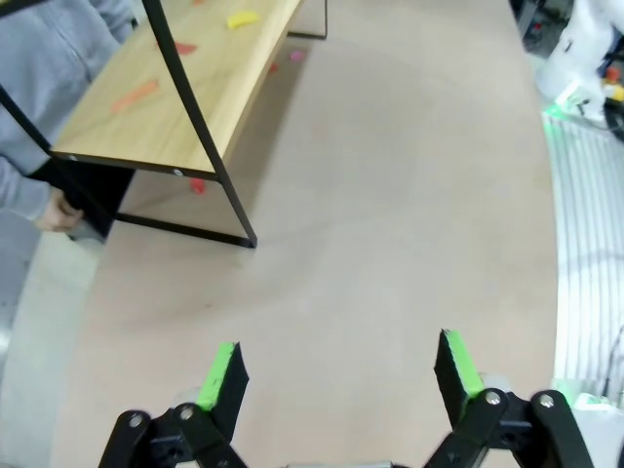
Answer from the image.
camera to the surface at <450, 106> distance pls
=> 49.3 centimetres.
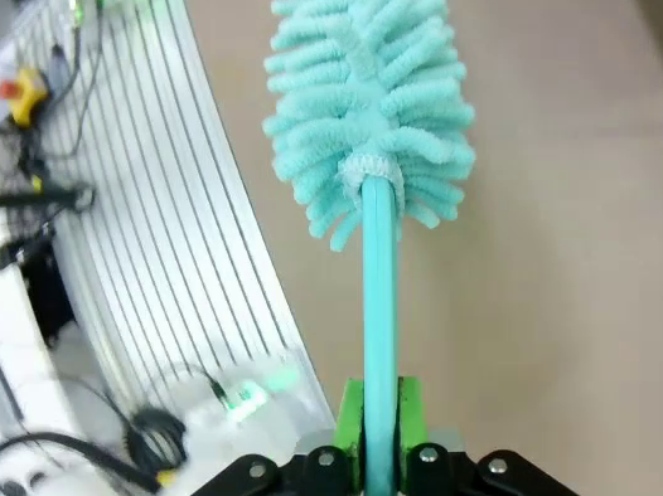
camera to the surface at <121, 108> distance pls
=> 65.3 centimetres.
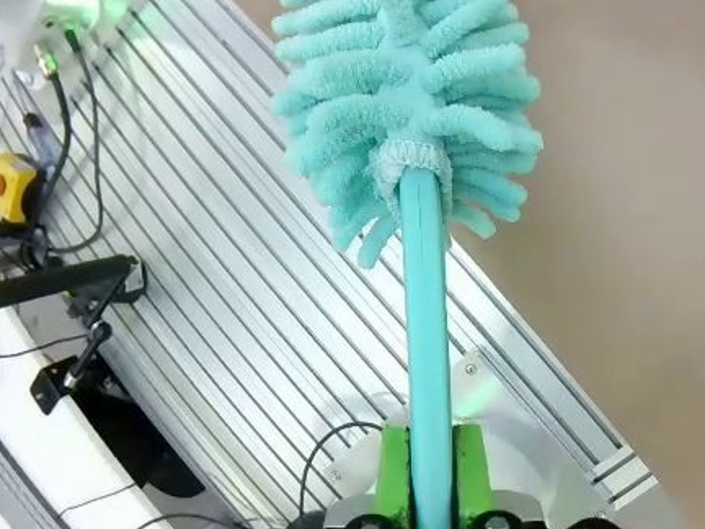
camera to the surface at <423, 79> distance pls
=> 13.2 centimetres.
